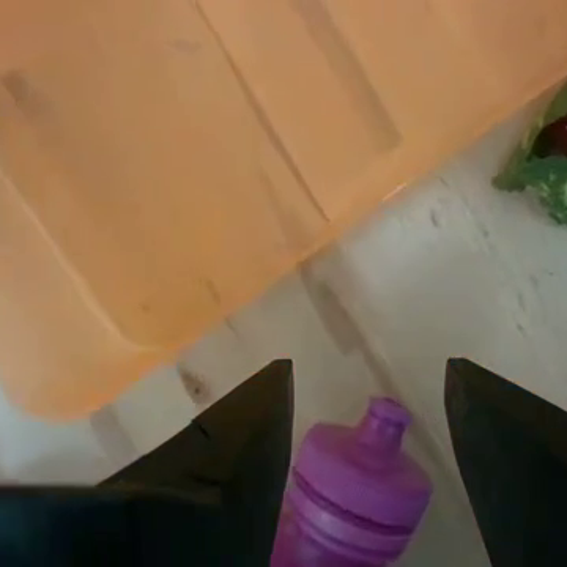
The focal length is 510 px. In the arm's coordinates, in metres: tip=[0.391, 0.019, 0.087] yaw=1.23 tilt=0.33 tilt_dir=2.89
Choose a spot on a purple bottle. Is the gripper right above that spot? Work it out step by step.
Purple bottle: at (358, 485)
Going straight down, the gripper lands at: (359, 329)
Gap right in the image ~ -0.002 m
Gap up in the image ~ -0.043 m
Image right, in the arm's axes = (cos(yaw), sin(yaw)) = (cos(1.23), sin(1.23)) = (0.334, 0.942)
Image up, in the arm's axes = (-sin(yaw), cos(yaw)) = (-0.942, 0.334)
Move = gap right * image right + gap up * image up = -0.002 * (0.334, 0.942) + (-0.043) * (-0.942, 0.334) = (0.040, -0.016) m
Goal = tip + move = (0.391, 0.019) + (0.040, -0.016) = (0.431, 0.003) m
Length of the move = sqrt(0.040**2 + (-0.016)**2) = 0.043 m
Lined up (within 0.02 m)? 0.043 >= 0.02, so no
